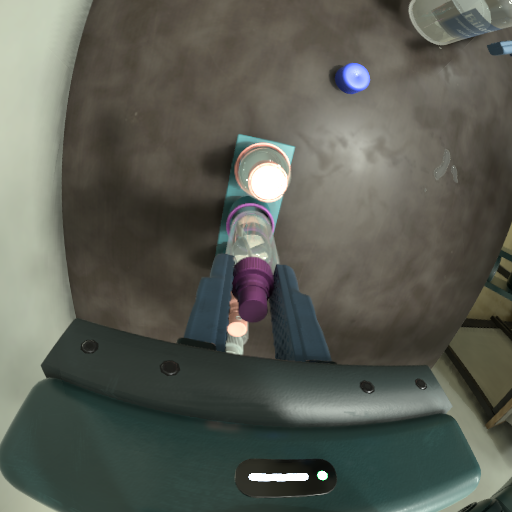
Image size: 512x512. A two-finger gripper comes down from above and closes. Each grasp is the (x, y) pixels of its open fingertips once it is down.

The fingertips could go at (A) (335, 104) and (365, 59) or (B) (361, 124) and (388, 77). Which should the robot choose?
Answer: A

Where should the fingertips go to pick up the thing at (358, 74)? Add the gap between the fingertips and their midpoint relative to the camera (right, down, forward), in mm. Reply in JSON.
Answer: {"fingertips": [[335, 58], [362, 102]], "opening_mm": 49, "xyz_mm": [88, -165, 199]}

